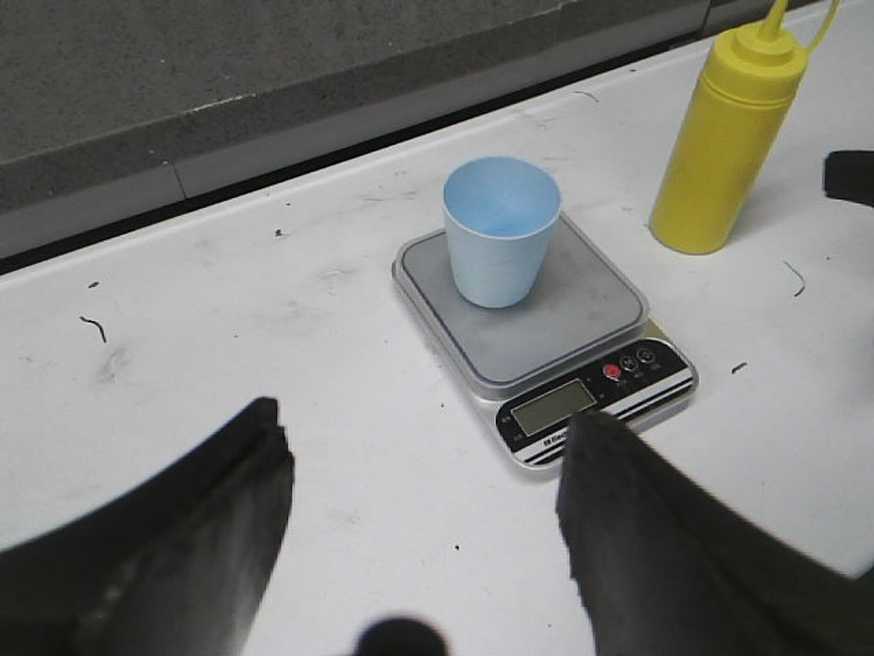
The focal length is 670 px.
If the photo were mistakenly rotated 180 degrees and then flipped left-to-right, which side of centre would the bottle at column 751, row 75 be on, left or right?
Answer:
right
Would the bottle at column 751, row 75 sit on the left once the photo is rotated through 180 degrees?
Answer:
yes
